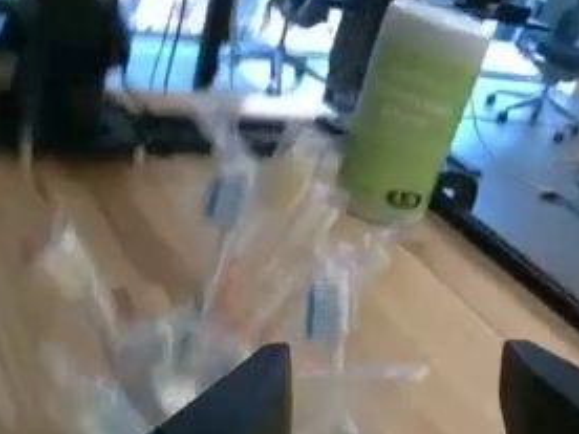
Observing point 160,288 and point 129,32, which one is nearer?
point 160,288

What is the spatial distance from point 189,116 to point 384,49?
24.3 cm

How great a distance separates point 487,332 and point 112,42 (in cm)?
42.6

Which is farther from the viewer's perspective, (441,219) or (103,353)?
(441,219)

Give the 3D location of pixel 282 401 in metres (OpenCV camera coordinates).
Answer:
(-0.001, 0.025, 0.091)

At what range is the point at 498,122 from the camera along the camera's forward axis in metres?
4.436

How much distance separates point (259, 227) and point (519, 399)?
0.706 feet

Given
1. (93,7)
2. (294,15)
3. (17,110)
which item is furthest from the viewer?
(294,15)

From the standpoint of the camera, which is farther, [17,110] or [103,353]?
[17,110]

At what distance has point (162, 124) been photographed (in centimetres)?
74.5

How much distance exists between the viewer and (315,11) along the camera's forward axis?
3487mm

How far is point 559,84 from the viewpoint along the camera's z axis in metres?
4.604

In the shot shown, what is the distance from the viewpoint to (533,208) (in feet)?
10.867

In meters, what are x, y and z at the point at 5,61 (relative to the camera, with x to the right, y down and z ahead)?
(-0.105, -0.058, 0.265)

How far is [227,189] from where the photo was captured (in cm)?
30.6

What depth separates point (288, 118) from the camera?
2.860ft

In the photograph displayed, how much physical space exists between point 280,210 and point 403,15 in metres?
0.409

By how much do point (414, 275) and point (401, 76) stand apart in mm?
193

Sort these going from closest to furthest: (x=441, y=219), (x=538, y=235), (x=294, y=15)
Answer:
(x=441, y=219)
(x=538, y=235)
(x=294, y=15)

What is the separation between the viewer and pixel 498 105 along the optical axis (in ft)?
14.477

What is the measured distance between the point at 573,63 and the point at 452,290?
4263mm

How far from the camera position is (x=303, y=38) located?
139.68 inches

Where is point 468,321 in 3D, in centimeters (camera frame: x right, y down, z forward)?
(15.9, 9.3, 58.8)
